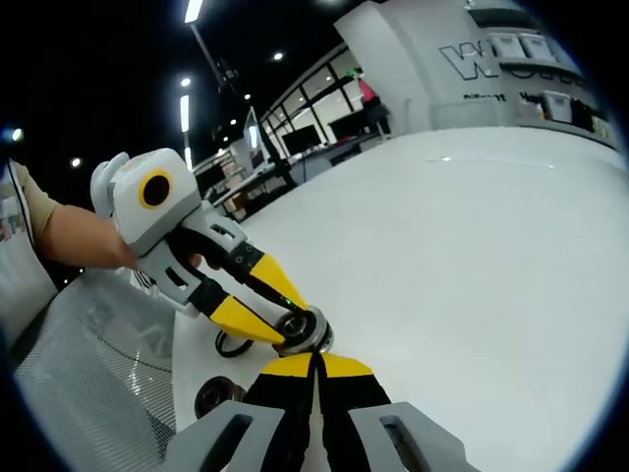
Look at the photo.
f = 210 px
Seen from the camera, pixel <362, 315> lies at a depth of fourteen centimetres.
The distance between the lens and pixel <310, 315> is fourteen centimetres.
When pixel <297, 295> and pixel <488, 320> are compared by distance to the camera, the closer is pixel <488, 320>.
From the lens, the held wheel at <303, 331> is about thirteen centimetres away.
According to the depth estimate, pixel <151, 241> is twelve centimetres from the camera.
